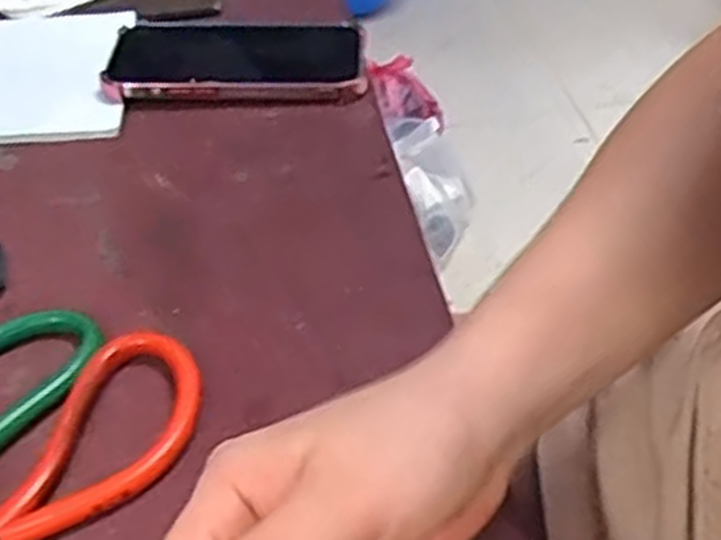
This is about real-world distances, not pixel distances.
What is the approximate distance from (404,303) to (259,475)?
6.67 inches

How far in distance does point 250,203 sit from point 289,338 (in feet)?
0.315

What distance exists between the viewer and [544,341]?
0.286m

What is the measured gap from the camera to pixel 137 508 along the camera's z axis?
0.333 m

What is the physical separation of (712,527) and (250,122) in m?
0.312

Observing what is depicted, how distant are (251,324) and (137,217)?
98 millimetres

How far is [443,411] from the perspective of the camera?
262 millimetres

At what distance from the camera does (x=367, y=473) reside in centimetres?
24.5

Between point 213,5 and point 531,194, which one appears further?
point 531,194

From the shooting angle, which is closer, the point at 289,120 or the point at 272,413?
the point at 272,413

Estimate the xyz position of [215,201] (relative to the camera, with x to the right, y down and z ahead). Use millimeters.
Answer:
(-73, -35, 465)

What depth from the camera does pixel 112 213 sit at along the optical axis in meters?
0.456

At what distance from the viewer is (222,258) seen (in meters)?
0.433

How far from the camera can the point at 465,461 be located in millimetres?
258

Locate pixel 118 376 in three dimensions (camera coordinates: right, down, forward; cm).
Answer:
(-9.9, 4.4, 37.7)

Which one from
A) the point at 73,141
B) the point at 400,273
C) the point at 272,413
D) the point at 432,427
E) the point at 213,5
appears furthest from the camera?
the point at 213,5

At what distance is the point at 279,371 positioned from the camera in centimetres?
38.0

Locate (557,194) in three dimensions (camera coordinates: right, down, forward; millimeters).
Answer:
(339, -129, 1577)

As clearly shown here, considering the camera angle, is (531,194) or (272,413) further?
(531,194)

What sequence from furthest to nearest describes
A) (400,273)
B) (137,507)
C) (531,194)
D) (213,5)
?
(531,194), (213,5), (400,273), (137,507)

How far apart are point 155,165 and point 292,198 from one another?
7.9 cm

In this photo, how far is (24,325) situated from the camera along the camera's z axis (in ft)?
1.286
